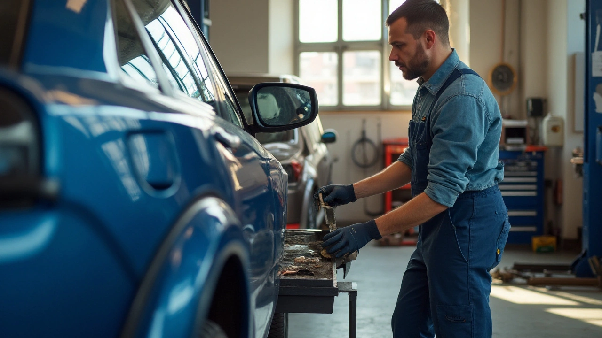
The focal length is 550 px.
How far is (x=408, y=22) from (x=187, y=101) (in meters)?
1.19

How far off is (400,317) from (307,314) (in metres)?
1.93

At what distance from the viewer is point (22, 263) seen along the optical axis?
1.71 ft

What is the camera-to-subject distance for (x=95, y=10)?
0.80m

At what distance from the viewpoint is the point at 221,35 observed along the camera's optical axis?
8.81 metres

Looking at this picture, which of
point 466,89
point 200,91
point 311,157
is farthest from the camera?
point 311,157

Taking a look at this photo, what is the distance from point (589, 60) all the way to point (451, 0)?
14.9 ft

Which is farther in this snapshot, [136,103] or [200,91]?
[200,91]

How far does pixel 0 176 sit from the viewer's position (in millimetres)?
502

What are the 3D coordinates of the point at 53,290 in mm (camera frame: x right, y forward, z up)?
(-248, 552, -122)

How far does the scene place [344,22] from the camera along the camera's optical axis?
364 inches

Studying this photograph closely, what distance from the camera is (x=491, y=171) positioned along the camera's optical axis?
2.01 metres

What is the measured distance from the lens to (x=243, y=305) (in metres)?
1.11

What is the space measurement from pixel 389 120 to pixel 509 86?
6.25 ft

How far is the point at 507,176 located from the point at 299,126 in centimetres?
558

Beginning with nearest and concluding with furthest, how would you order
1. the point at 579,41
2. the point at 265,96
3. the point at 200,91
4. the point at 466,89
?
the point at 200,91 < the point at 466,89 < the point at 265,96 < the point at 579,41

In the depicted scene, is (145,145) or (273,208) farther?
(273,208)

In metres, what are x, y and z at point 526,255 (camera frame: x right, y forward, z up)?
(2.67, 6.52, -1.02)

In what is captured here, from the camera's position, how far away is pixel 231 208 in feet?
3.36

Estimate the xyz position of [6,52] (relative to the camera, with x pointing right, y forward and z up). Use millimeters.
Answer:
(-370, 692, 146)

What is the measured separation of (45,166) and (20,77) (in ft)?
0.33

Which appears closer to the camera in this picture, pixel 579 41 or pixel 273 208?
pixel 273 208

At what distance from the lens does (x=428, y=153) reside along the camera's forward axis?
2.06m
